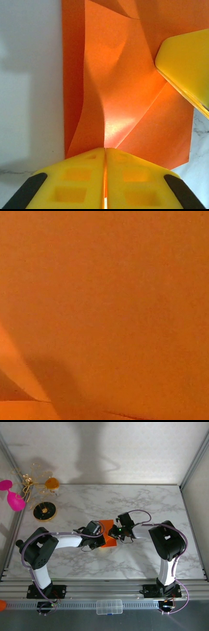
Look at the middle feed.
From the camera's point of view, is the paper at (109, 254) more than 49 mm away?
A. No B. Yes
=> B.
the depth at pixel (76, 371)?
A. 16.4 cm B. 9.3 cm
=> B.
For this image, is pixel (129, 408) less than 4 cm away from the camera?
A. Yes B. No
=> B.
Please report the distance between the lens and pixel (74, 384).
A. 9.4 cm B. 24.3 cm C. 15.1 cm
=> A.
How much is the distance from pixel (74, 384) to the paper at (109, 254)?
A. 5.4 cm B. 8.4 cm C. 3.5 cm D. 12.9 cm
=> C.
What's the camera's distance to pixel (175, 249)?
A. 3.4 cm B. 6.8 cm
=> B.
